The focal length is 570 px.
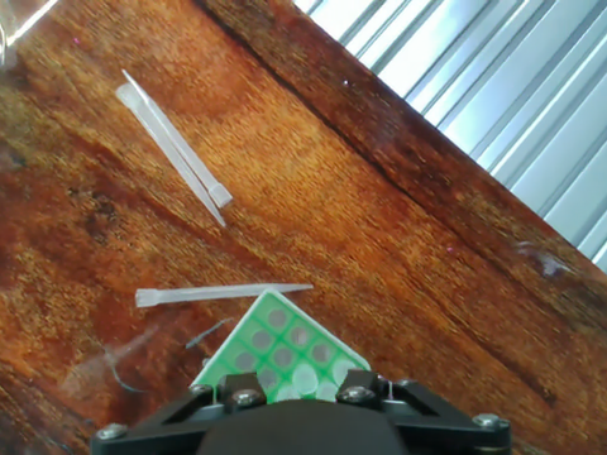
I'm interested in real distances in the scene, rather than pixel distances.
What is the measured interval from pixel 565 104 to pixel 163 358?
1.415 ft

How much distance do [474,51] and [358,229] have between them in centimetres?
20.2

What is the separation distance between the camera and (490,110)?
1.732 feet

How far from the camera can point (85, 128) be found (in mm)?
509

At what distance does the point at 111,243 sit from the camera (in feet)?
1.639

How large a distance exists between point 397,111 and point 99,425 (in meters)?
0.376

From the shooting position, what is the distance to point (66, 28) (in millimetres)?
517

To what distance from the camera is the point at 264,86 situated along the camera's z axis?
1.705ft

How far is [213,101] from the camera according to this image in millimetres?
516

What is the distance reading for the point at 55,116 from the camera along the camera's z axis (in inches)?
20.01

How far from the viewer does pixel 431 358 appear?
0.502m

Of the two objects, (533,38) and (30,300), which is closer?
(30,300)

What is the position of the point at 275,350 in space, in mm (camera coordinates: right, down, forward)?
(-18, 79, 366)

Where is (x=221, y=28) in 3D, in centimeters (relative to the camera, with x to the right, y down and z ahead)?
(-7.5, -18.2, 52.3)

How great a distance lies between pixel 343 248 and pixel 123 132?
22.1cm

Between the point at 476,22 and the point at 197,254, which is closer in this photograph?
the point at 197,254

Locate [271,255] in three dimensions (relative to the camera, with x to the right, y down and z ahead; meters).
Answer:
(-0.028, 0.025, 0.504)

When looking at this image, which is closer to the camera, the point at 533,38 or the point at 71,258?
the point at 71,258

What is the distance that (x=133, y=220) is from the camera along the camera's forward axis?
1.648 ft

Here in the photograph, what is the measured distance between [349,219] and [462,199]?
4.12 inches

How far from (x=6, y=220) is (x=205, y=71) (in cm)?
21.5
